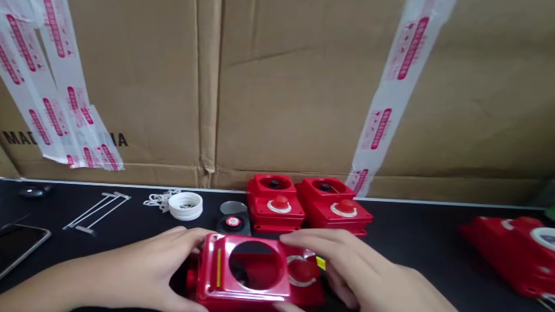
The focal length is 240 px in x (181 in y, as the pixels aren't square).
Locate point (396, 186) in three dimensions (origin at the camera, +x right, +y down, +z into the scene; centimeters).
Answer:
(19.7, 7.4, 51.2)

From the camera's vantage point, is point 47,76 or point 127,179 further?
point 127,179

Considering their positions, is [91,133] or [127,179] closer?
[91,133]

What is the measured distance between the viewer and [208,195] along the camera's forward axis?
40.9 cm

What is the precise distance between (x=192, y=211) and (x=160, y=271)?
0.159 metres

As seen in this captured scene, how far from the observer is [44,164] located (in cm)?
34.8

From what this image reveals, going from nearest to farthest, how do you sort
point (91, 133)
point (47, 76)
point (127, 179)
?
point (47, 76) → point (91, 133) → point (127, 179)

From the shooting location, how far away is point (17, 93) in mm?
276

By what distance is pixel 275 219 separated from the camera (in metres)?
0.355

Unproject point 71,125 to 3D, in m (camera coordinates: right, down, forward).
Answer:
(-0.331, -0.071, 0.323)

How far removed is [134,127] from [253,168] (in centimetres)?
22.4

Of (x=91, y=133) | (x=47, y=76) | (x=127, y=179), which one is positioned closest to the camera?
(x=47, y=76)

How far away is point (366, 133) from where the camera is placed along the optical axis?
43.4 centimetres

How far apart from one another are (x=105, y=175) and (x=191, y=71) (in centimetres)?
29.6

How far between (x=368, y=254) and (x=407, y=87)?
0.995 feet

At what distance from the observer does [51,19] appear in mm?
242

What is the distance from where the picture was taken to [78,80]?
11.38 inches

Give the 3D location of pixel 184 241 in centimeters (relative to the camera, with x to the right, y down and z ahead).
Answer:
(-9.2, 11.7, 22.8)

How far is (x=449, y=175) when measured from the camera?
0.512 m

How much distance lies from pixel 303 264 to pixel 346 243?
0.048 m

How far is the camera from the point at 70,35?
25.6 cm

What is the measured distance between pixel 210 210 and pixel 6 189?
0.394 metres
